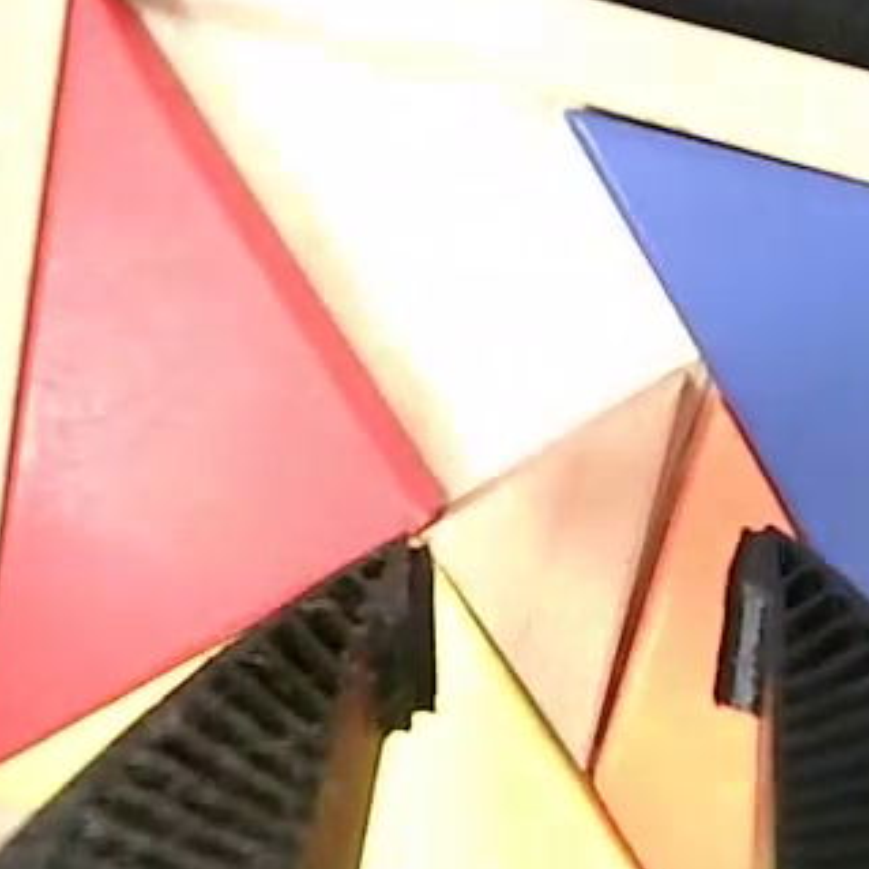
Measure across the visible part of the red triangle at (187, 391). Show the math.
Physical size ≈ 4.4 cm
Opposite edges: (19, 369), (400, 419)
Size in pixels = sqrt((400 - 19)^2 + (419 - 369)^2) = 384 px
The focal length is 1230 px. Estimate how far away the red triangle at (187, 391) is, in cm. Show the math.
Depth = focal length * physical size / size in pixels = 1230 * 4.4 / 384 = 14.1 cm
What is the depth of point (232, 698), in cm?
10.4
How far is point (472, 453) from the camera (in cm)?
14.8
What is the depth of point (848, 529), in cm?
14.1
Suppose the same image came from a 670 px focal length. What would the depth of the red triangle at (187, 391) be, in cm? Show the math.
Depth = focal length * physical size / size in pixels = 670 * 4.4 / 384 = 7.7 cm
